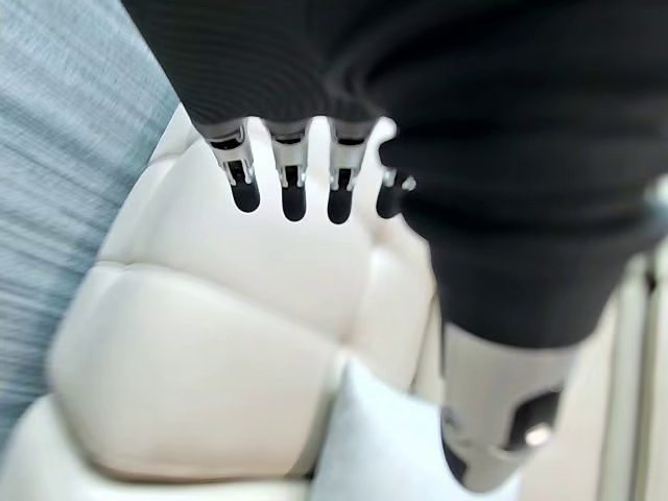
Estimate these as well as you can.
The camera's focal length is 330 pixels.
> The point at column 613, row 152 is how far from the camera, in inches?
Roughly 1.7 inches.
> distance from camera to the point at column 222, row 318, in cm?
Roughly 35.8 centimetres.
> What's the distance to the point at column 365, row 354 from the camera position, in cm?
Roughly 55.5 centimetres.
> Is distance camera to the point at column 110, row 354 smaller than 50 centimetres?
Yes.
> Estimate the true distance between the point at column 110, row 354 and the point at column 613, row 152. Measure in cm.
Roughly 38.9 centimetres.
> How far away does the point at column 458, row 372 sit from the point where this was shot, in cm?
Roughly 7.2 centimetres.
